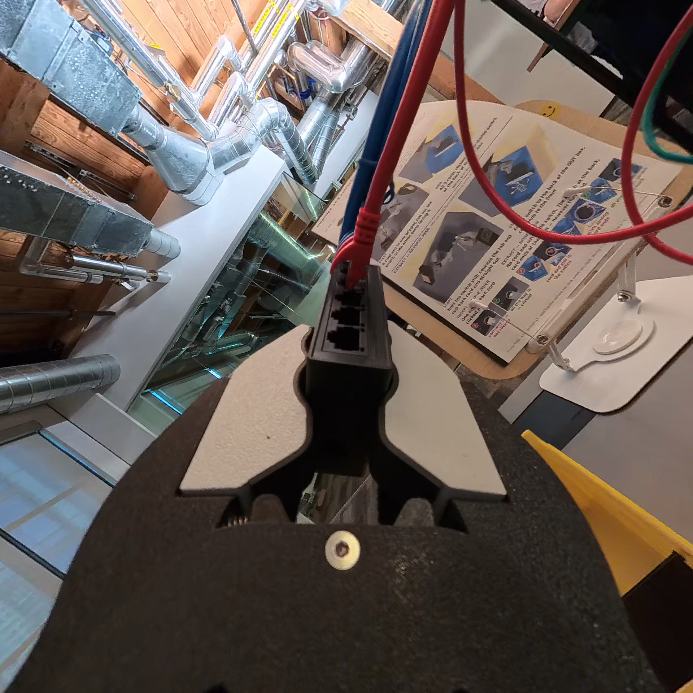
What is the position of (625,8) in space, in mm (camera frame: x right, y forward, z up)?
(1620, 1689, 1961)

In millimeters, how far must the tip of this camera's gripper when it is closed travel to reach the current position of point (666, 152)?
397

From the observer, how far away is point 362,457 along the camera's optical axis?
10.0 centimetres

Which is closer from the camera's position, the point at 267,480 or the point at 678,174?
the point at 267,480

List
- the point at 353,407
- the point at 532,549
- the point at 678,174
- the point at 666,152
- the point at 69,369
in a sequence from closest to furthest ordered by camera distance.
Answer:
the point at 532,549 → the point at 353,407 → the point at 666,152 → the point at 678,174 → the point at 69,369

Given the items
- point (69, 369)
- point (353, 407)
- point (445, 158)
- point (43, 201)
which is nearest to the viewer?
point (353, 407)

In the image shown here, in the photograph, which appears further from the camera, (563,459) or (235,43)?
(235,43)

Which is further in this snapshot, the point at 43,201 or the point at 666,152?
the point at 43,201

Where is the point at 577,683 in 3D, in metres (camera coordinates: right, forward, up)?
(0.030, 0.037, -0.043)

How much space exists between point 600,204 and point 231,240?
2845 millimetres

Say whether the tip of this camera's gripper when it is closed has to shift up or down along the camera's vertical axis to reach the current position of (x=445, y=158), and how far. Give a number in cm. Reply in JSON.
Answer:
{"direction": "up", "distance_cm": 26.9}

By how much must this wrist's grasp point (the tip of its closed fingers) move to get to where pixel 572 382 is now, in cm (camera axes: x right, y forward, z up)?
(35.0, 30.6, -6.4)

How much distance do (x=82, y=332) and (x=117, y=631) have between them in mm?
3878

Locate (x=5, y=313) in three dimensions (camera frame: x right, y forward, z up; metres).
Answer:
(-2.298, 1.958, 0.222)

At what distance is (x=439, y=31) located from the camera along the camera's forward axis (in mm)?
79

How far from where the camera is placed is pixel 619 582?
0.26 metres

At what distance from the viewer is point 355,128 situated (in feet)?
12.24

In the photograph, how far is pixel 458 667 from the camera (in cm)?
3.8

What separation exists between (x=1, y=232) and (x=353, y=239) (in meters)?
3.26

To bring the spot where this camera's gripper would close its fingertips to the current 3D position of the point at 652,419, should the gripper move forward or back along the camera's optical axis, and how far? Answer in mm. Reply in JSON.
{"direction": "forward", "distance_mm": 179}

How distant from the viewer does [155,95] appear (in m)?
2.36

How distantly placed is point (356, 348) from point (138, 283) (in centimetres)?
336.4

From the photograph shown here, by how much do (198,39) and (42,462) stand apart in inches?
148.61

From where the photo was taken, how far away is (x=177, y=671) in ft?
0.12

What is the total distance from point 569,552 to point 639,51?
289.0 cm

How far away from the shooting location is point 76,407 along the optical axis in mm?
2855

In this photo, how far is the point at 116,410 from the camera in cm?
283.6
